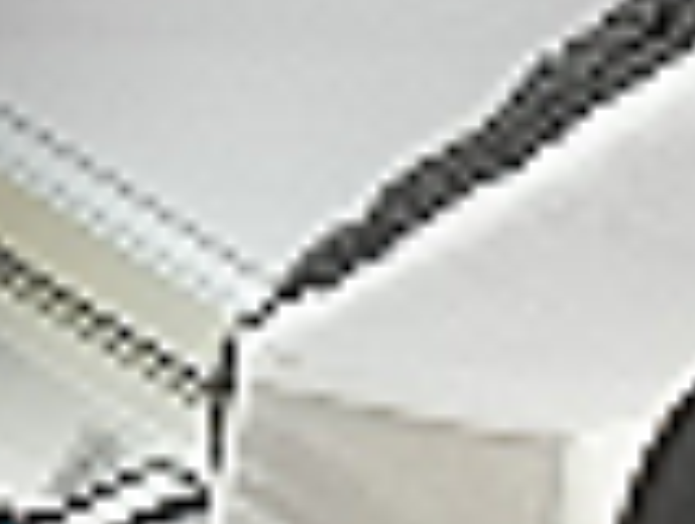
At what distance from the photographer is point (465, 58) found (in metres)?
1.017

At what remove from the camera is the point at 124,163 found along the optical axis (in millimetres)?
1565

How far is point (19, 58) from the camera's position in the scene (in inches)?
57.12

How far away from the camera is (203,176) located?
1482 mm

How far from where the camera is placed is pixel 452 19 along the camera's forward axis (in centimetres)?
97.9

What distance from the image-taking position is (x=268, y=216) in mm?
1487

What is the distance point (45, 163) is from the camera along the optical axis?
5.389ft

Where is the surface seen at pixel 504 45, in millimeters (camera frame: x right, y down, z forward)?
(137, -187, 976)

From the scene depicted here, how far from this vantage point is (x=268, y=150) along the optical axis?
1.340 meters

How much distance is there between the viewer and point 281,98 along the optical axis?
1.229 m
